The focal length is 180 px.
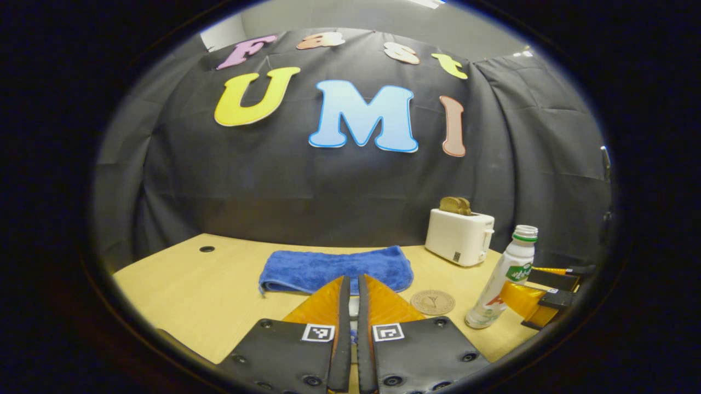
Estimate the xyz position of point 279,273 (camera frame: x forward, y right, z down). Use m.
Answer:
(0.315, -0.156, 0.172)

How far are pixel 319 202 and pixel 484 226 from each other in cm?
51.8

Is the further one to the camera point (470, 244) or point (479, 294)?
point (470, 244)

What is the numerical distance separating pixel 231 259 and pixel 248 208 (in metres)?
0.227

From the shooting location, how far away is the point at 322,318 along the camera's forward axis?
0.073 metres

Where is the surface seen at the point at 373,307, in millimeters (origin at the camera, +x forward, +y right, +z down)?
(88, 11, 72)

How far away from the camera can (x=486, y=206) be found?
635 mm

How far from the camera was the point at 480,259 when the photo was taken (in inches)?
15.65

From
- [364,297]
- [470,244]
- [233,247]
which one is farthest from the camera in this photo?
[233,247]

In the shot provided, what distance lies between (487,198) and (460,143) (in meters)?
0.306

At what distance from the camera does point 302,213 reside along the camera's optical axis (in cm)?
57.5

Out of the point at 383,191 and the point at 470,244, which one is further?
the point at 383,191

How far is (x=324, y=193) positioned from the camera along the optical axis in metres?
0.575

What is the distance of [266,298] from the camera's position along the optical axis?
0.839 feet

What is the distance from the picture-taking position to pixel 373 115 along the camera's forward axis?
1.818 feet

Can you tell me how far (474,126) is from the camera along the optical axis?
23.85 inches

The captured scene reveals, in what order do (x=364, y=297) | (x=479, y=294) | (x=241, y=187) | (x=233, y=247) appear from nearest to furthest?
1. (x=364, y=297)
2. (x=479, y=294)
3. (x=233, y=247)
4. (x=241, y=187)

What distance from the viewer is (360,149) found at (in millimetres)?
567

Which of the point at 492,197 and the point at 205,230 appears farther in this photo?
the point at 492,197

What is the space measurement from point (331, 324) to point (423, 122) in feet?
2.346

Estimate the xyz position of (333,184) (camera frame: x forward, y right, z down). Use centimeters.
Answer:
(57.4, -7.1, -6.0)

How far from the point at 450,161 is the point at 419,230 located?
33.7 cm

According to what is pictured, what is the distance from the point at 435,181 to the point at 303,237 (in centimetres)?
53.6
